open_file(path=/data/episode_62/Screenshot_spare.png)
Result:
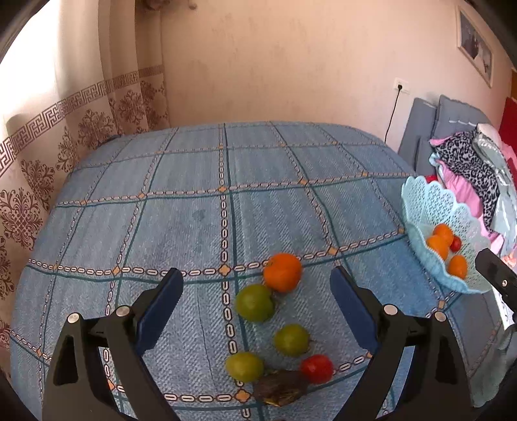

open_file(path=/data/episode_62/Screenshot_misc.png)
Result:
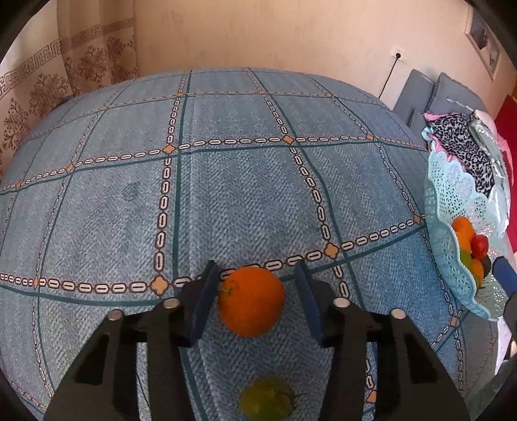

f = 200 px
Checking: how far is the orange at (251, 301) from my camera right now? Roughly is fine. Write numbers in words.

eighty-eight millimetres

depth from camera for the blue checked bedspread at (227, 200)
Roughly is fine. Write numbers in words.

one hundred fifty-five millimetres

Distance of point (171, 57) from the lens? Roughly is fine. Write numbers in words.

six hundred ninety-two millimetres

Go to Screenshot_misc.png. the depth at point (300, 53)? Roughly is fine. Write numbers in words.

seven hundred eighty-five millimetres

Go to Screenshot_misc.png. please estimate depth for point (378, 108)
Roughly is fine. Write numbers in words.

three hundred eight millimetres

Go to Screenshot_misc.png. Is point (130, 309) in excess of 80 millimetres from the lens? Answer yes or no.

yes

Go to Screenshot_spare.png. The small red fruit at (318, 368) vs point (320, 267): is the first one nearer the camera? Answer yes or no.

yes

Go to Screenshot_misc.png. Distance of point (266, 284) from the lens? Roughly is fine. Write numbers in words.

ninety-four millimetres

